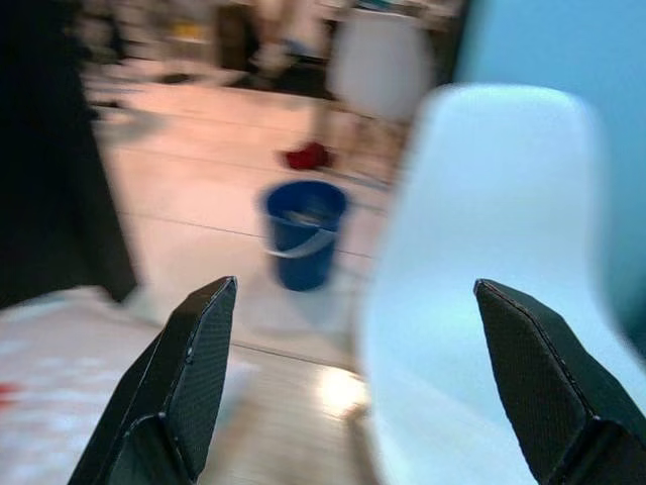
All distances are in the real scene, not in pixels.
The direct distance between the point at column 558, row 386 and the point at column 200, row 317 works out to 70 mm.
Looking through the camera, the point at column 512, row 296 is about 96 mm away.
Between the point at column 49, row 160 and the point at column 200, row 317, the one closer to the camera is the point at column 200, row 317.
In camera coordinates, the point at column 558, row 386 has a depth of 73 mm.
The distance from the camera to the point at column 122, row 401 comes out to 71 mm.
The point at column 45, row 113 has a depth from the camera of 835 mm.
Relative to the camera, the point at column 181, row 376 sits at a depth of 73 mm.
